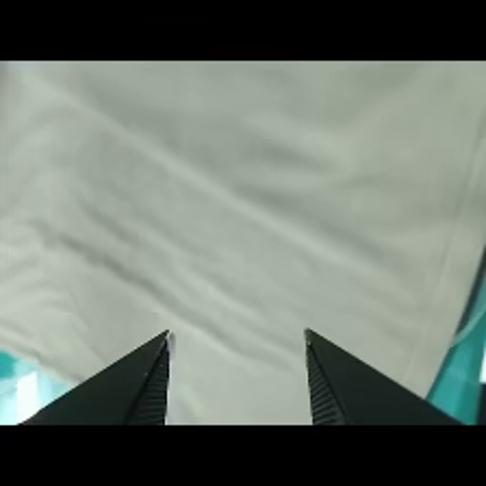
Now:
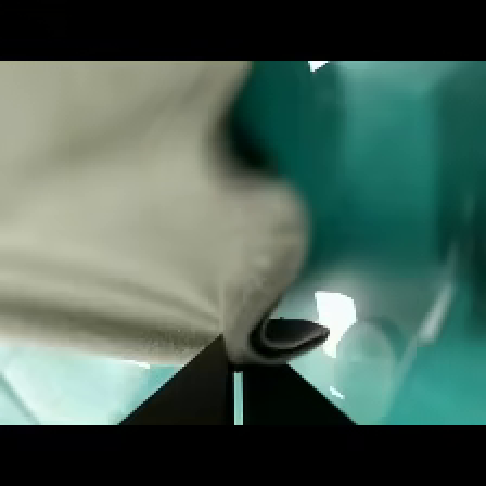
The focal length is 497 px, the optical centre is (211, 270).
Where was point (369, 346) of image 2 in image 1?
out of view
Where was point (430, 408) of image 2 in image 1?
out of view
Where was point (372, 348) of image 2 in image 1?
out of view
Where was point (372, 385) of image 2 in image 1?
out of view
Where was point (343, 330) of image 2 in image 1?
out of view
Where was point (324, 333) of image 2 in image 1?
out of view
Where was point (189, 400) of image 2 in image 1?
on the gripper
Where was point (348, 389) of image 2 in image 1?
out of view
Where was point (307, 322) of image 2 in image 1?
out of view
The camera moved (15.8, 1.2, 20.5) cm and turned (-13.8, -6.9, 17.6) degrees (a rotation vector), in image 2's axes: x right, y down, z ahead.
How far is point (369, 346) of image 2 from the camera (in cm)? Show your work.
Match in image 1: out of view, so can't triangulate
Estimated depth ~ 14.9 cm
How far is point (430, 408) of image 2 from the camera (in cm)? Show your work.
Match in image 1: out of view, so can't triangulate
Estimated depth ~ 15.5 cm
